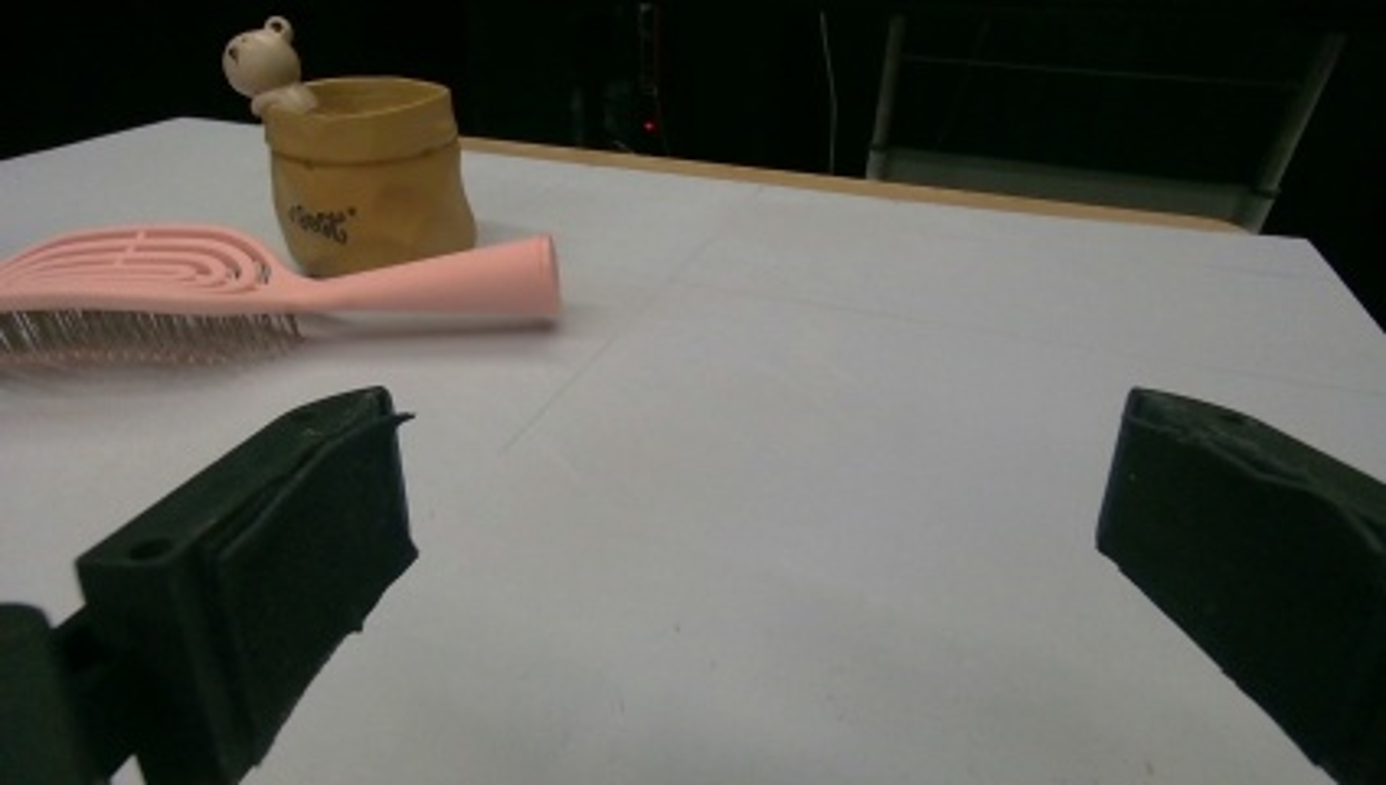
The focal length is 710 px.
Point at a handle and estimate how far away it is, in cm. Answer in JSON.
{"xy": [498, 279], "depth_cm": 26.2}
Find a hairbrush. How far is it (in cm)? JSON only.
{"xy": [161, 292], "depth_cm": 24.6}
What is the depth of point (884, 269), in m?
0.33
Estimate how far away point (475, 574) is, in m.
0.18
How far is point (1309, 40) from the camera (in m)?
1.25
